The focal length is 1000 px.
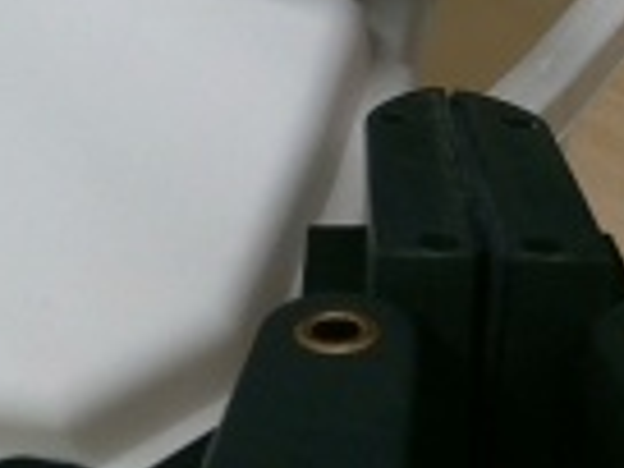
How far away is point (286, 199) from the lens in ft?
0.358

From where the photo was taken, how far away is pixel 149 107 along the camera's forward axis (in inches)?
4.61

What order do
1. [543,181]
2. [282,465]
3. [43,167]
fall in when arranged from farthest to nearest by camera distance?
[43,167]
[543,181]
[282,465]

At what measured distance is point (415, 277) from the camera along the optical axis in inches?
3.12

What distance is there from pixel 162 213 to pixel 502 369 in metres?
0.042

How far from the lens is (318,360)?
7.1cm

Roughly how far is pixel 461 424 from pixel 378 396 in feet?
0.057

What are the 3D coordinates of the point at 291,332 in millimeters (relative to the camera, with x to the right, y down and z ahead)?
(-1, 7, 74)

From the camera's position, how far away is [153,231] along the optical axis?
104mm

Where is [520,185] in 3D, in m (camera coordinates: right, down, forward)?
(0.019, -0.004, 0.088)

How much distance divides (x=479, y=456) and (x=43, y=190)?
0.178 feet

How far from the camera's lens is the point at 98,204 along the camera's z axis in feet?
0.350

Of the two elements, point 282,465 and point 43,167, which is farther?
point 43,167

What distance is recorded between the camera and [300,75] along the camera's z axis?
0.397ft

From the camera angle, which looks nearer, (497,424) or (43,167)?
(497,424)

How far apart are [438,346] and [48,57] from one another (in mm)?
68

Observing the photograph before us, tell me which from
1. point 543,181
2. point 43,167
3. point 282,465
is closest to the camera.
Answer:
point 282,465

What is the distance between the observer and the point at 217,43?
0.124 meters

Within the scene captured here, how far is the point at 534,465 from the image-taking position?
0.267 feet

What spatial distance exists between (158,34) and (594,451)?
7.7 cm

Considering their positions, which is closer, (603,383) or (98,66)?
(603,383)

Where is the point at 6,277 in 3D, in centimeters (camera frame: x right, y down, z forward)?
(-3.0, 0.4, 10.0)
